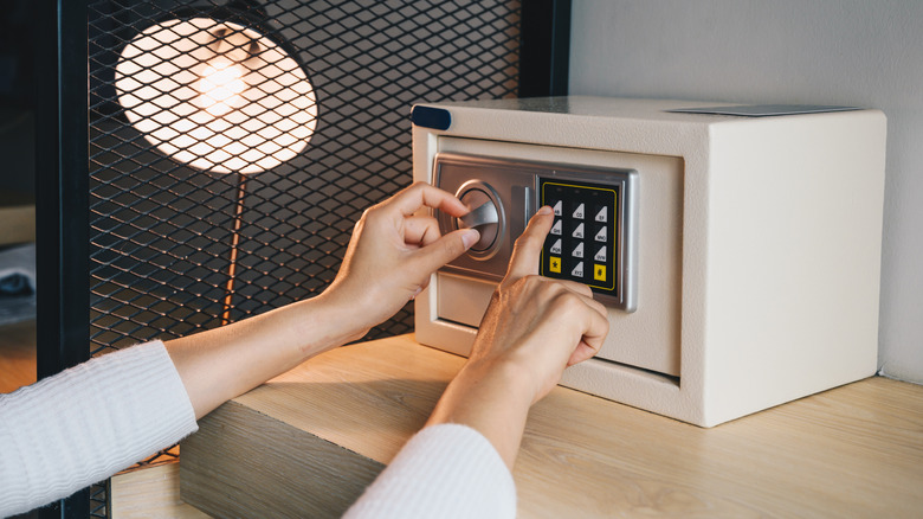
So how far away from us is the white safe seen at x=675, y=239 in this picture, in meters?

About 0.87 meters

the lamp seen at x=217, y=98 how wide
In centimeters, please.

About 16 centimeters

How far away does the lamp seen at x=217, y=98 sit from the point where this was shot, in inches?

About 41 inches

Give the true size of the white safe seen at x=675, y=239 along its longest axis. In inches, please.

About 14 inches

